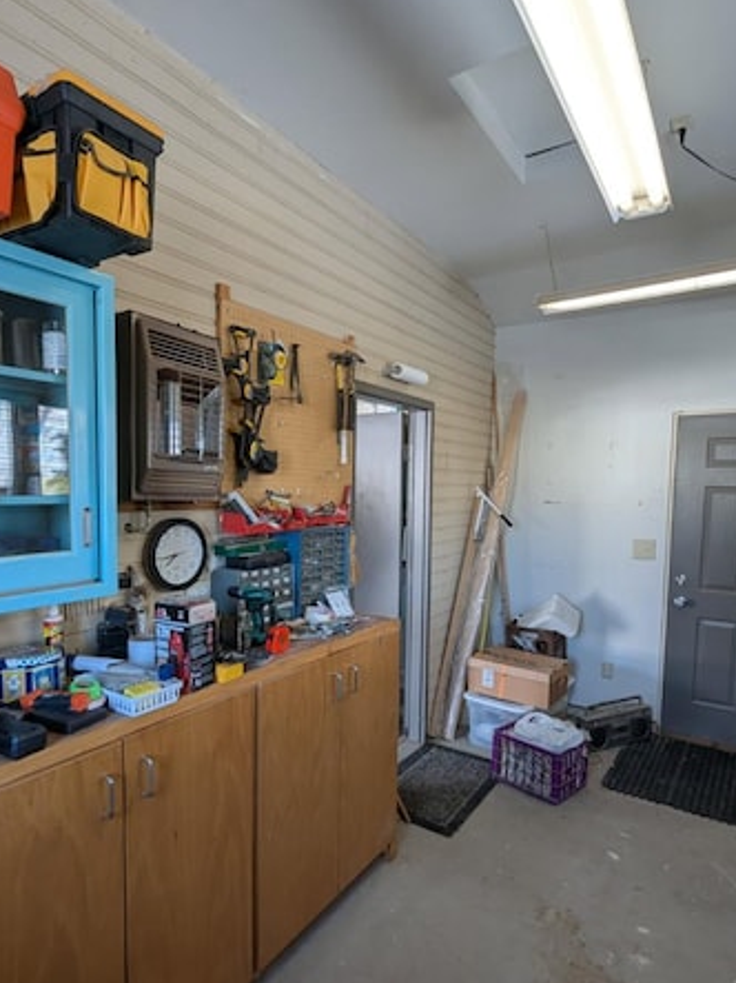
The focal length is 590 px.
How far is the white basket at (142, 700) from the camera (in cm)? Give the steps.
Opposite edges: (106, 704), (181, 689)
Real size ≈ 18.9 cm
Size in the image = √((181 - 106)² + (704 - 689)²) = 76 px
Depth = focal length × real size / size in the image = 590 × 18.9 / 76 = 146.7 cm
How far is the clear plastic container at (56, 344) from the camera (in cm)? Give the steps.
Opposite edges: (53, 320), (55, 375)
Real size ≈ 13.5 cm
Size in the image = √((55 - 53)² + (375 - 320)²) = 55 px
Depth = focal length × real size / size in the image = 590 × 13.5 / 55 = 144.8 cm
